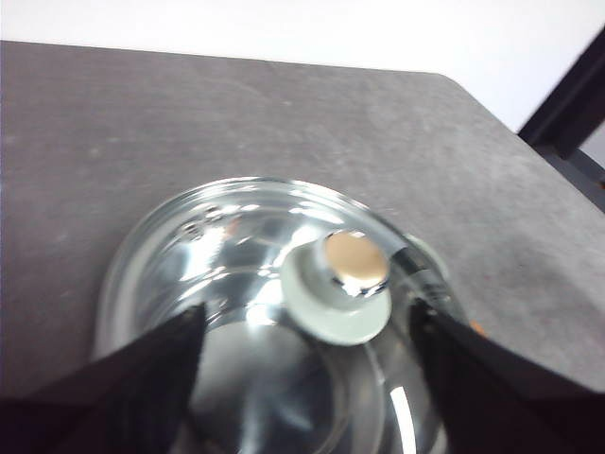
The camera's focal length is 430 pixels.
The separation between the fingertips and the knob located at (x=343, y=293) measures ten centimetres.
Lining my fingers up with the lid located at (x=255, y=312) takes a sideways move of five centimetres left.
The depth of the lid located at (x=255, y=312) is thirty-five centimetres.
